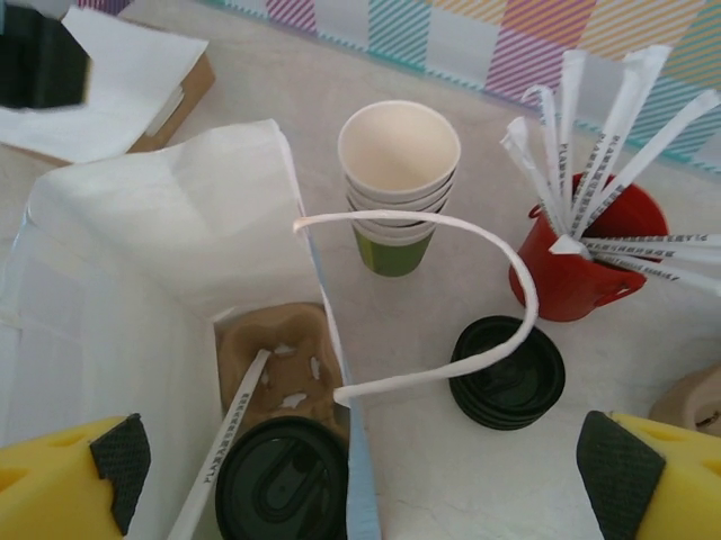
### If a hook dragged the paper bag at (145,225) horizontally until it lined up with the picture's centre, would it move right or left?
right

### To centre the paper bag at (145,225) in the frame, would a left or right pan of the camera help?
left

